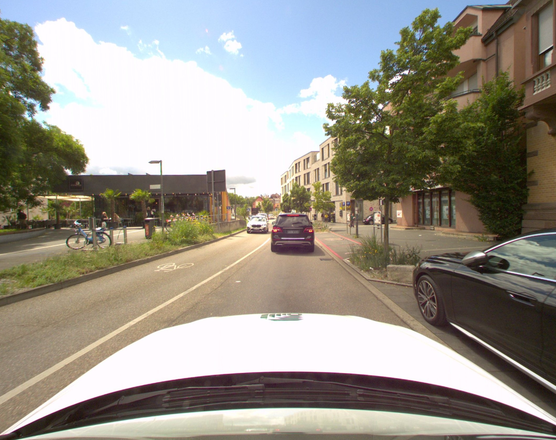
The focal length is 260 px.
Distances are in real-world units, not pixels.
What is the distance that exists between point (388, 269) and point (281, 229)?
5.42m

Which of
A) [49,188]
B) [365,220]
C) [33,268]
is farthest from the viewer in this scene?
[365,220]

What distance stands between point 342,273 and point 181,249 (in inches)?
284

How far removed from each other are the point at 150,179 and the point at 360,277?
2076 cm

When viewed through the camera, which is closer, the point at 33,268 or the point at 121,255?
the point at 33,268

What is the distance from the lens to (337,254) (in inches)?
409

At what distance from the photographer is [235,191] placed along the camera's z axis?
94.3ft

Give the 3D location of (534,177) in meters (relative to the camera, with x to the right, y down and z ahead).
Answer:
(9.57, -1.57, 9.53)

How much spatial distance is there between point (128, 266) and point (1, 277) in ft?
8.61

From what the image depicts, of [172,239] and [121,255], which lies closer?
[121,255]

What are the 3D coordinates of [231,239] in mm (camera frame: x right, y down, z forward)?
(-3229, 1293, 17609)

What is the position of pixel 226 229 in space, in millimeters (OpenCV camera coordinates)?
(-4639, 853, 23025)

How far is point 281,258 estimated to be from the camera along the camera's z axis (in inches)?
369

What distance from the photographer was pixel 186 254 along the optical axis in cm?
1058

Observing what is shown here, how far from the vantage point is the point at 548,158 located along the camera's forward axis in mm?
8968

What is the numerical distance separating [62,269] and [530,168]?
15540 millimetres

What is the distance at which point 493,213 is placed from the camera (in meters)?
10.8

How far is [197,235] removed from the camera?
44.4 feet

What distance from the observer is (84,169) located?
1872 centimetres

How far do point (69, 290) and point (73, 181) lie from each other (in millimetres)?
19934

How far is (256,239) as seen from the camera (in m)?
17.4

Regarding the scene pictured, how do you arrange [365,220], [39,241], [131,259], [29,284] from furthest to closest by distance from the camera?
[365,220] → [39,241] → [131,259] → [29,284]
